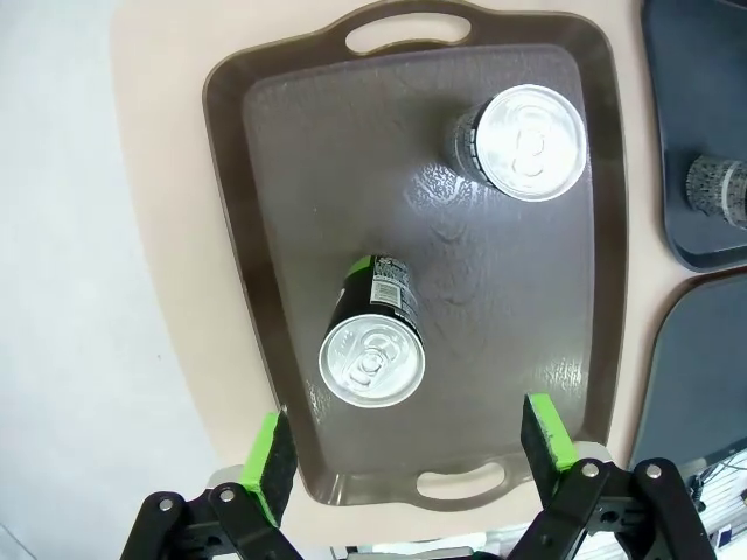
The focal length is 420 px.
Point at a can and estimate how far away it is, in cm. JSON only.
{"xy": [371, 356], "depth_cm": 20.5}
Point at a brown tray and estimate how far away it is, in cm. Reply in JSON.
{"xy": [519, 280], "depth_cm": 31.3}
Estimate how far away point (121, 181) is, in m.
0.28
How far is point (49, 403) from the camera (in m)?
0.37
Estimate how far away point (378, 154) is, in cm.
27.9
